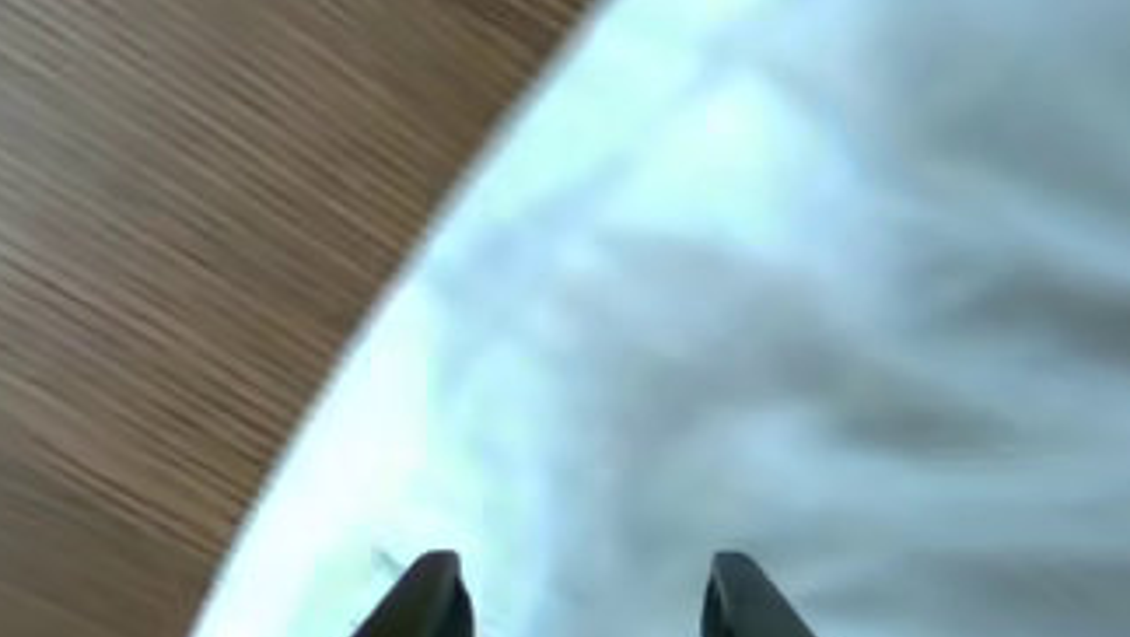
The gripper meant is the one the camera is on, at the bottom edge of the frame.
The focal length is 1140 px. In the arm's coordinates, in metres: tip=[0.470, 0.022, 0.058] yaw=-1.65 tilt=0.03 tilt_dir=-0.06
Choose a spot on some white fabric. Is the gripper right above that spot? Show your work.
White fabric: pixel (1065, 260)
Spot straight below the gripper: (590, 278)
Error right in the picture ≈ 0.059 m
Error up in the picture ≈ 0.006 m
Picture right, in the arm's axes = (cos(yaw), sin(yaw)) = (cos(-1.65), sin(-1.65)) = (-0.079, -0.997)
Picture up, in the arm's axes = (-sin(yaw), cos(yaw)) = (0.997, -0.079)
Move = error right · picture right + error up · picture up = 0.059 · (-0.079, -0.997) + 0.006 · (0.997, -0.079) = (0.001, -0.059) m
Target = tip + move = (0.470, 0.022) + (0.001, -0.059) = (0.471, -0.037) m
Length of the move = √(0.001² + (-0.059)²) = 0.059 m
Lined up (within 0.02 m)? 0.059 ≥ 0.02, so no
